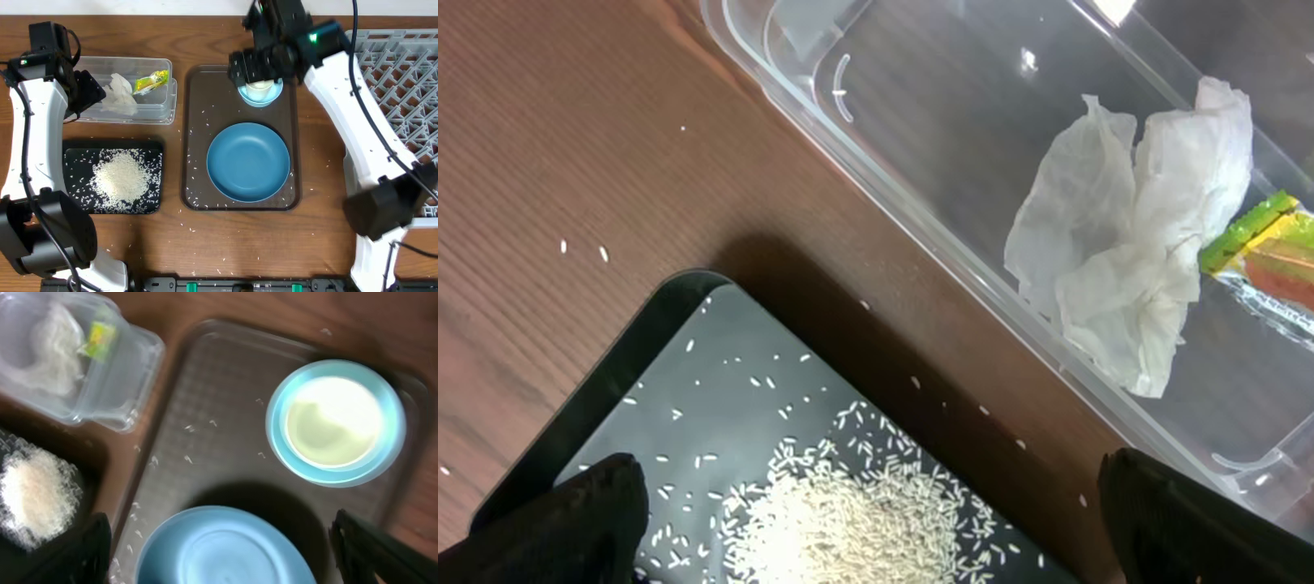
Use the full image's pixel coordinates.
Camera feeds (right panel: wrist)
how far ahead along the gripper direction is the yellow-green wrapper at pixel (1302, 278)
Measure in centimetres. Answer in JSON.
Answer: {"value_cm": 13.6}
How much further along its pointing direction must the tool tip go to reach the level of the crumpled tissue at pixel (1124, 243), in centimetres? Answer in JSON.
Answer: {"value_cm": 13.9}
Relative to the hand, does the yellow-green wrapper at pixel (1302, 278) fall on the left or right? Answer in JSON.
Answer: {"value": "right"}
Give the horizontal offset in the image from the fingertips to the crumpled tissue at pixel (1124, 243). Measure in centimetres. Answer in JSON. Positive means left.
Answer: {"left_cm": -11.0}
